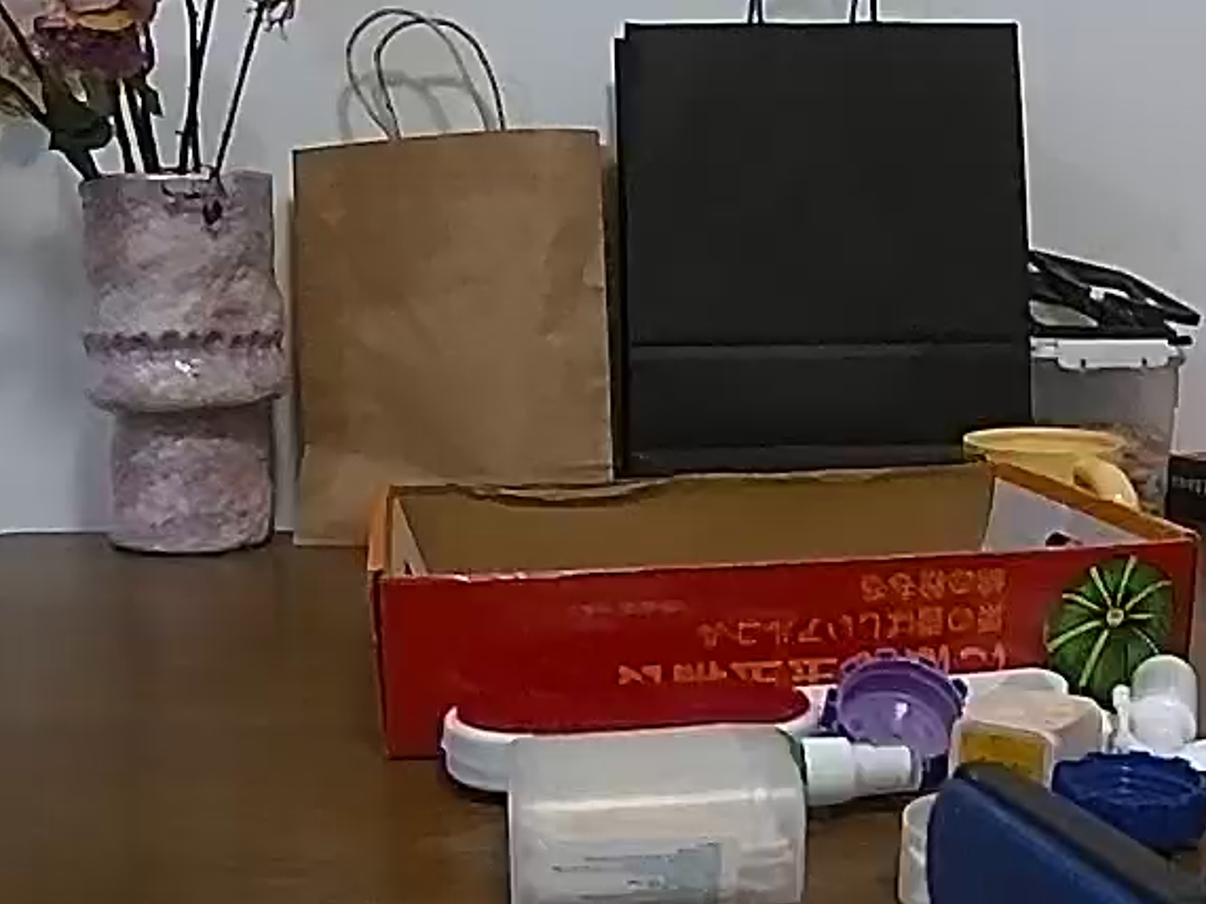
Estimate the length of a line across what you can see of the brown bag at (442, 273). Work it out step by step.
Physical span ≈ 21.0 cm
Endpoints: (292, 277), (605, 270)
Apparent span = sqrt((605 - 292)^2 + (277 - 270)^2) = 313 px
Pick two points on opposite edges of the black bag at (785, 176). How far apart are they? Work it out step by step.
Physical span ≈ 25.7 cm
Endpoints: (616, 179), (1022, 173)
Apparent span = sqrt((1022 - 616)^2 + (179 - 173)^2) = 406 px
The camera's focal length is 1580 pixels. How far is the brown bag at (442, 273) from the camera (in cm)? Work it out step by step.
Distance from the camera = focal length * physical span / apparent span = 1580 * 21.0 / 313 = 106.0 cm
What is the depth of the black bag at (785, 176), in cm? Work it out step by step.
Distance from the camera = focal length * physical span / apparent span = 1580 * 25.7 / 406 = 100.0 cm
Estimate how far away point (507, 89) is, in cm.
106.9
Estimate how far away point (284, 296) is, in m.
1.08
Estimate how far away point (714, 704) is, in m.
0.55
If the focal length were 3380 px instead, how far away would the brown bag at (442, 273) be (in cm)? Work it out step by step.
Distance from the camera = focal length * physical span / apparent span = 3380 * 21.0 / 313 = 226.8 cm
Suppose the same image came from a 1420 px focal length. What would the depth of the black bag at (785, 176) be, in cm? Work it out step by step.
Distance from the camera = focal length * physical span / apparent span = 1420 * 25.7 / 406 = 89.9 cm
